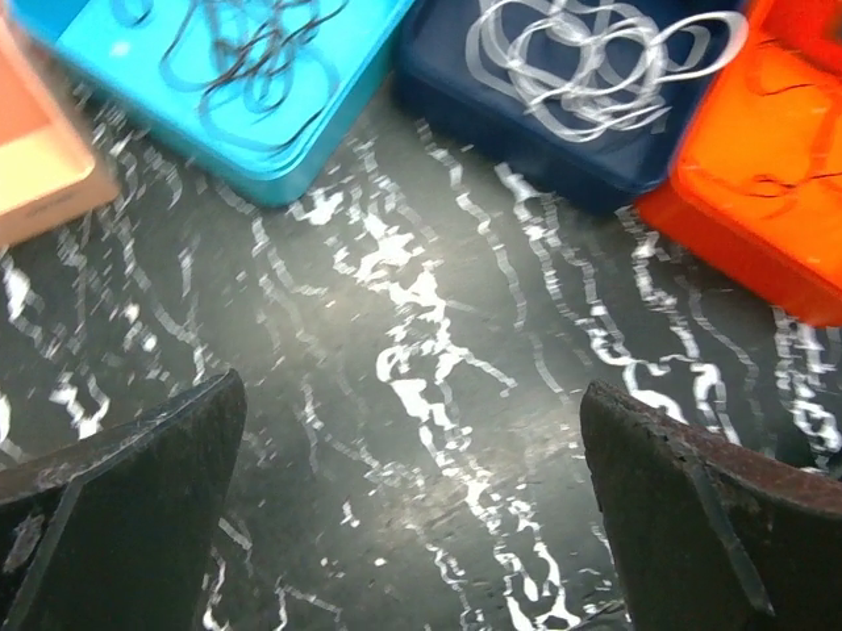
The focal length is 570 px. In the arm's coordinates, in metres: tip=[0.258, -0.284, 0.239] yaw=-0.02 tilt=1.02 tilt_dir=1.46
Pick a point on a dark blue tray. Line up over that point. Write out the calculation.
Dark blue tray: pixel (603, 171)
Where the gripper would land: (359, 395)
Gap right in the image ≈ 0.142 m
Gap up in the image ≈ 0.136 m
Image right, in the arm's axes = (cos(yaw), sin(yaw)) = (cos(-0.02), sin(-0.02)) = (1.000, -0.020)
Image up, in the arm's axes = (-sin(yaw), cos(yaw)) = (0.020, 1.000)
Move = gap right × image right + gap up × image up = 0.142 × (1.000, -0.020) + 0.136 × (0.020, 1.000) = (0.145, 0.133) m
Target = tip + move = (0.258, -0.284) + (0.145, 0.133) = (0.403, -0.151) m
Length of the move = √(0.145² + 0.133²) = 0.197 m
Lined up to begin with (within 0.02 m)? 0.197 ≥ 0.02, so no
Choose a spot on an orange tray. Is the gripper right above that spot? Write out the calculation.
Orange tray: pixel (812, 196)
Where the gripper would land: (359, 395)
Gap right in the image ≈ 0.332 m
Gap up in the image ≈ 0.149 m
Image right, in the arm's axes = (cos(yaw), sin(yaw)) = (cos(-0.02), sin(-0.02)) = (1.000, -0.020)
Image up, in the arm's axes = (-sin(yaw), cos(yaw)) = (0.020, 1.000)
Move = gap right × image right + gap up × image up = 0.332 × (1.000, -0.020) + 0.149 × (0.020, 1.000) = (0.335, 0.142) m
Target = tip + move = (0.258, -0.284) + (0.335, 0.142) = (0.593, -0.142) m
Length of the move = √(0.335² + 0.142²) = 0.364 m
Lined up (within 0.02 m)? 0.364 ≥ 0.02, so no
